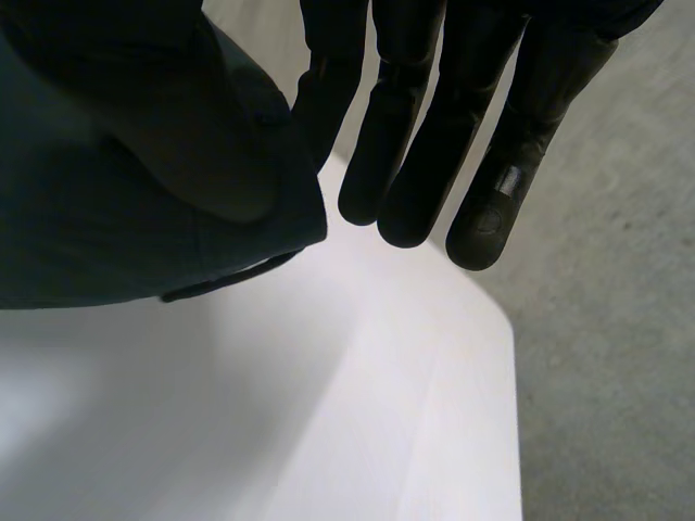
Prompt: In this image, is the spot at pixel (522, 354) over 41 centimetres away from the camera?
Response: yes

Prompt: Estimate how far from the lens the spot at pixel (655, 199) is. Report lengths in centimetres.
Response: 55.5 centimetres

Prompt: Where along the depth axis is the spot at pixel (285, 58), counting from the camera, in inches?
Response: 25.0 inches

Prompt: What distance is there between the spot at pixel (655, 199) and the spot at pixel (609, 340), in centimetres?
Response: 22.3 centimetres

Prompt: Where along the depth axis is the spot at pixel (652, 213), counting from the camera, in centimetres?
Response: 56.3 centimetres

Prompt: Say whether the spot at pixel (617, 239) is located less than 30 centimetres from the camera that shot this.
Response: no

